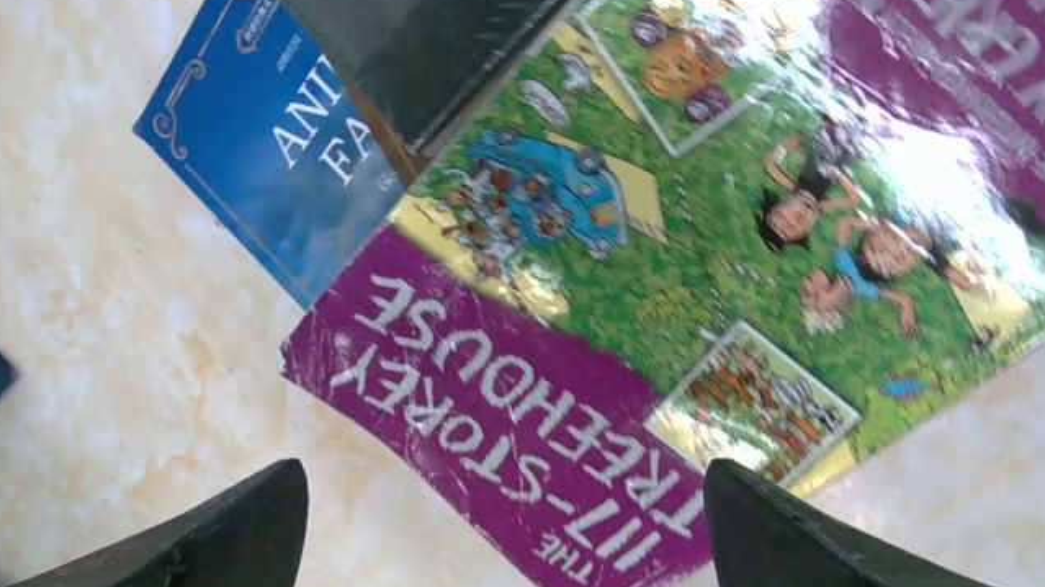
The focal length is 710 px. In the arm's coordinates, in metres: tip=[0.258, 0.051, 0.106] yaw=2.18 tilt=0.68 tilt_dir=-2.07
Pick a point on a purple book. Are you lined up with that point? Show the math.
Purple book: at (748, 254)
Where the gripper would land if lowered straight down: (569, 403)
Error right in the picture ~ 0.043 m
Error up in the picture ~ 0.042 m
Picture right, in the arm's axes = (cos(yaw), sin(yaw)) = (cos(2.18), sin(2.18)) = (-0.572, 0.820)
Picture up, in the arm's axes = (-sin(yaw), cos(yaw)) = (-0.820, -0.572)
Move = error right * picture right + error up * picture up = 0.043 * (-0.572, 0.820) + 0.042 * (-0.820, -0.572) = (-0.059, 0.011) m
Goal = tip + move = (0.258, 0.051) + (-0.059, 0.011) = (0.199, 0.062) m
Distance to move = sqrt((-0.059)**2 + 0.011**2) = 0.060 m
Lined up (within 0.02 m)? 0.060 >= 0.02, so no
